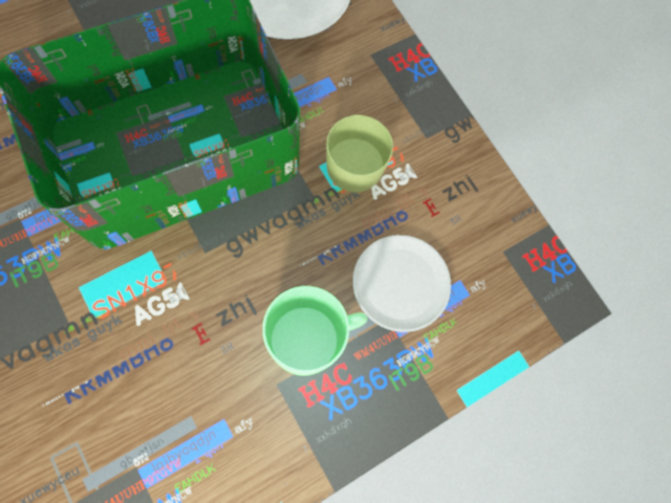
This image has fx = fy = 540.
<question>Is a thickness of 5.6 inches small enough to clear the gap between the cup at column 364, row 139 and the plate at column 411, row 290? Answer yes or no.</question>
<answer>No</answer>
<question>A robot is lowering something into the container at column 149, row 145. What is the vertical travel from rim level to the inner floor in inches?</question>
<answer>5.8</answer>
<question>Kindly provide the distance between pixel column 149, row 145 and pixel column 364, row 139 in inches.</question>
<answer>12.1</answer>
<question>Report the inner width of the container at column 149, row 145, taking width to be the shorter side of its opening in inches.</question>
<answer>8.1</answer>
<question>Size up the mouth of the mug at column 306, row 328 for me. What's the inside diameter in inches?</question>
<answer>3.6</answer>
